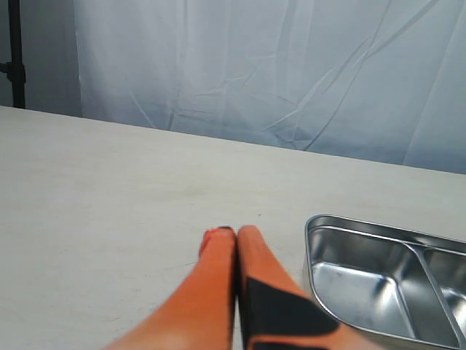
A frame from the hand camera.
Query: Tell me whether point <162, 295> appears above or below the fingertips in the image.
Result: below
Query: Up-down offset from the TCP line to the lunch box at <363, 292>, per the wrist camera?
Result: 20 centimetres down
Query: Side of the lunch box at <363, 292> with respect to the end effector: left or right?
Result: right
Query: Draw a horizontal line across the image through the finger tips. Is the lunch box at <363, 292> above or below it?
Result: below
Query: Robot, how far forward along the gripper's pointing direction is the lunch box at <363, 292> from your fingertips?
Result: 22 centimetres
